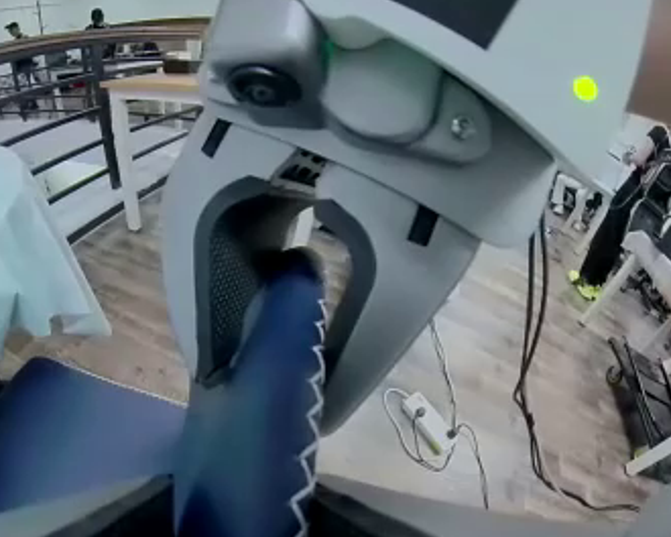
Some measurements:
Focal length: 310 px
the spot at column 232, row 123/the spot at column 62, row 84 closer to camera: spot at column 232, row 123
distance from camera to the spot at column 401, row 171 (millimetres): 85
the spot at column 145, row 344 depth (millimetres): 911
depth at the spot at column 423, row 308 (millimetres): 91
